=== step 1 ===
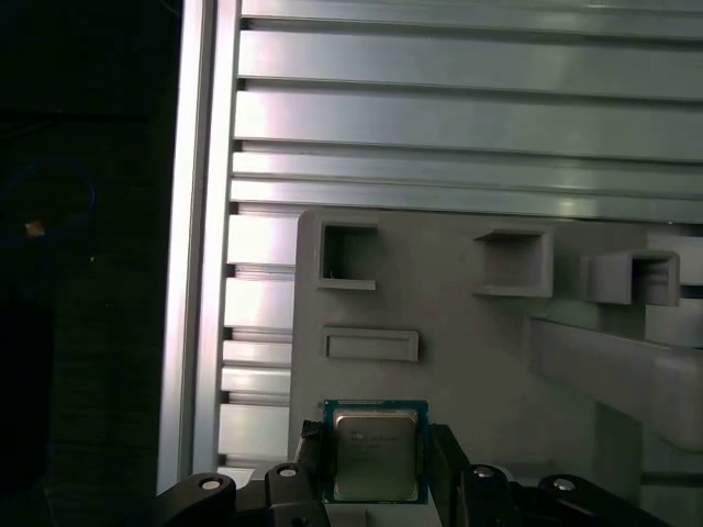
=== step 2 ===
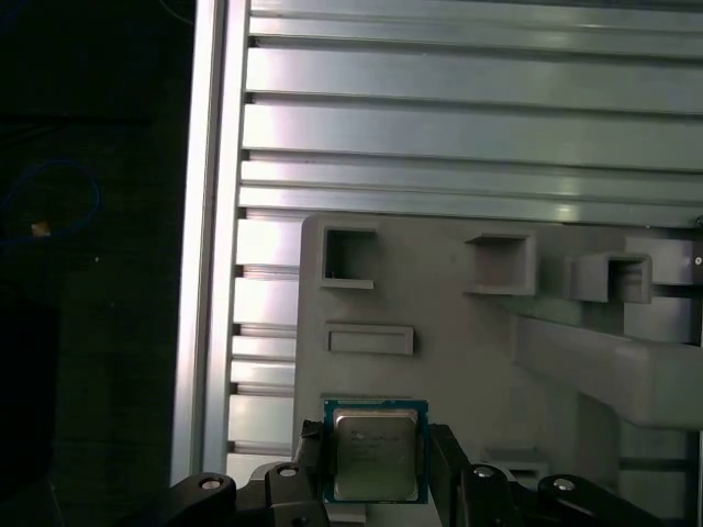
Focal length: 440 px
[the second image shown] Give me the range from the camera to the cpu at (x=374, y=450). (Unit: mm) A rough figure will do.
151 mm

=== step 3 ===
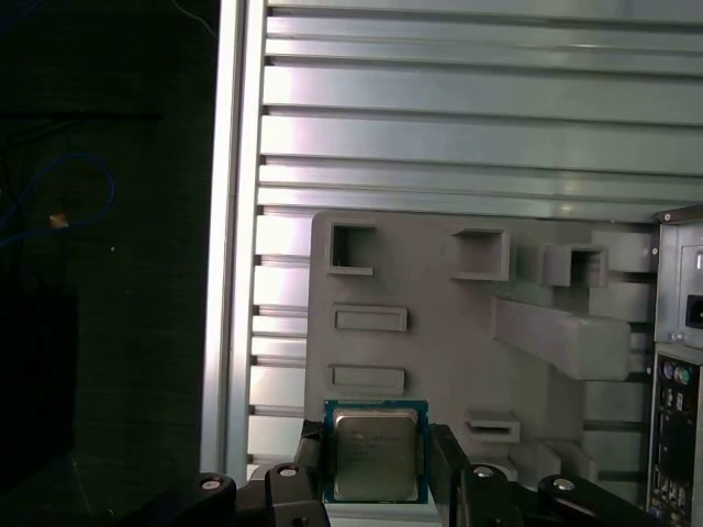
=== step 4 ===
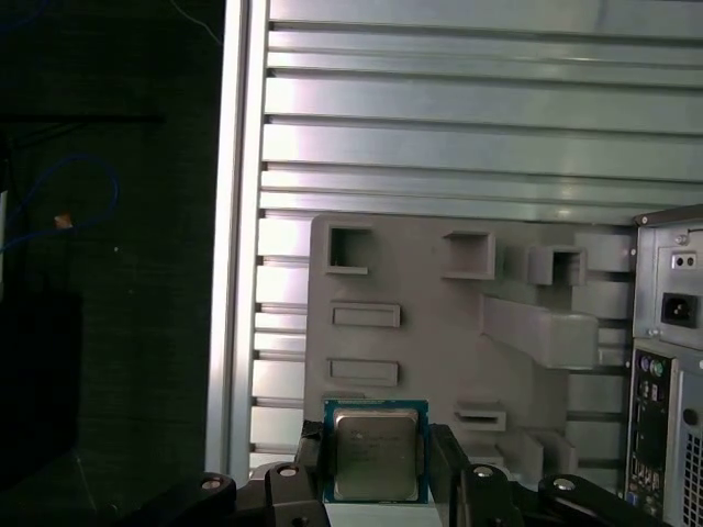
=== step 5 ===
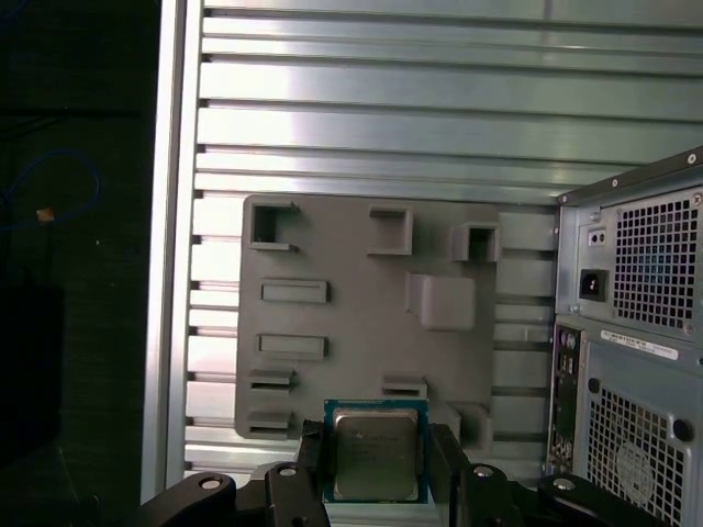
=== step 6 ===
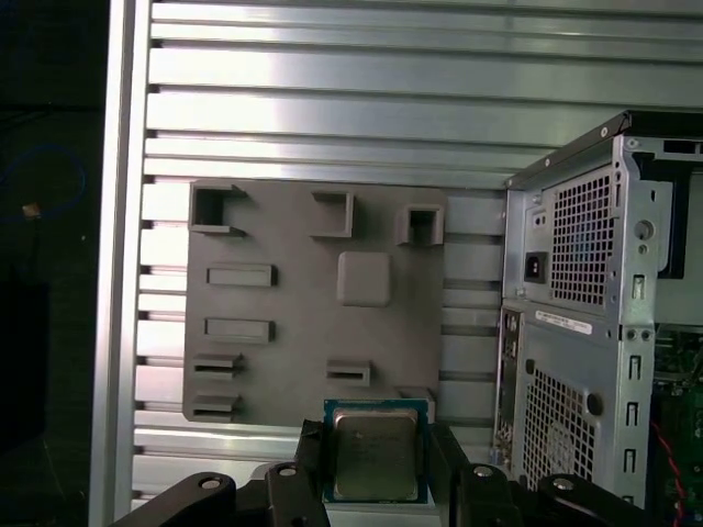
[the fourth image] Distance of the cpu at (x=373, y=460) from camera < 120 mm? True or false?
False

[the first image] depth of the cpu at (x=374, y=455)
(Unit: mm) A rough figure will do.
150 mm

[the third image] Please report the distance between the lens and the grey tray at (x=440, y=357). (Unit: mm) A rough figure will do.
337 mm

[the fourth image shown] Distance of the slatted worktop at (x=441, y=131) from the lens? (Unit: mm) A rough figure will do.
366 mm

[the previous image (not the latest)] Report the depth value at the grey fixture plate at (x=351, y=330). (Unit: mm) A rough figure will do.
370 mm

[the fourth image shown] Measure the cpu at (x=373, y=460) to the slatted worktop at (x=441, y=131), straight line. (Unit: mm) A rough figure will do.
290 mm

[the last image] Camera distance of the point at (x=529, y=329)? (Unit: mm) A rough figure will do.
306 mm

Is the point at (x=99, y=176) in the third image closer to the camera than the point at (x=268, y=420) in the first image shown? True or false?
False

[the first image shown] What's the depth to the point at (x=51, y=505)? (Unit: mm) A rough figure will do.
1115 mm

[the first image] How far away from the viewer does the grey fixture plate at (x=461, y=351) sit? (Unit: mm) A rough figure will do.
267 mm

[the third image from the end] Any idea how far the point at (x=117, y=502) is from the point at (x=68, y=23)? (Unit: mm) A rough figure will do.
1367 mm

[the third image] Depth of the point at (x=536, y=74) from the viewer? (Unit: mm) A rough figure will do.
344 mm

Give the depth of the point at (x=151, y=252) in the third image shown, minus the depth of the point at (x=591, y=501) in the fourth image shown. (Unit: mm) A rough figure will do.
1115 mm

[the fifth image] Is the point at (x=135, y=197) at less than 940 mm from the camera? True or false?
False

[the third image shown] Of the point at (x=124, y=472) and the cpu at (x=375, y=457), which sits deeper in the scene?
The point at (x=124, y=472)

